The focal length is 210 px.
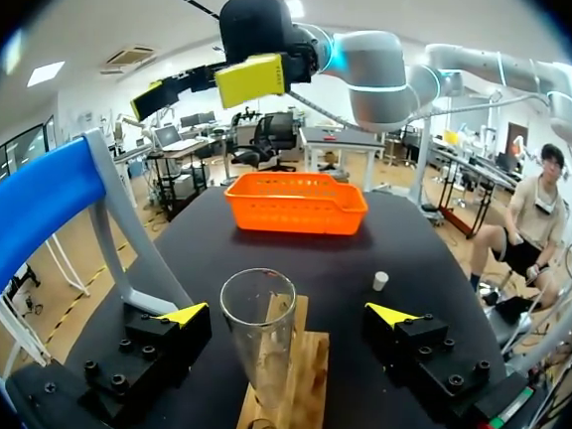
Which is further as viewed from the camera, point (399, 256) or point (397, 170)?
point (397, 170)

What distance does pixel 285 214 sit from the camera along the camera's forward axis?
42.4 cm

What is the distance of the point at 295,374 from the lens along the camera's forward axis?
0.586 ft

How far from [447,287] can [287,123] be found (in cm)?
305.4

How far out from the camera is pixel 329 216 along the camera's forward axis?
0.412 metres

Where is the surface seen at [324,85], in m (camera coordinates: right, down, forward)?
(0.893, -3.049, 4.254)

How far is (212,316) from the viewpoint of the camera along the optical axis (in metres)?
0.266

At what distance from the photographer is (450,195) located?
6.699 ft

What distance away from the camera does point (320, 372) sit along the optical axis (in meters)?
0.178

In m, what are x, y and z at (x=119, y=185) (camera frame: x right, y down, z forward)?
(-0.168, -0.033, 0.164)

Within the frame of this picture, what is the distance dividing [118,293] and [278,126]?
120.45 inches

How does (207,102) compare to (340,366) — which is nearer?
(340,366)

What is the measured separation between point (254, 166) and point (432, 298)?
1.927 m

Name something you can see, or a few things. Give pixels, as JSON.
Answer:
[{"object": "clear test tube", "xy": [258, 329]}]

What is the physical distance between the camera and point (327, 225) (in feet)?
1.401

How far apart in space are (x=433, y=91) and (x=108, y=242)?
2.016 ft

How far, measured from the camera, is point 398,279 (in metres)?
0.319

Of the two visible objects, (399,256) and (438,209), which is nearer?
(399,256)
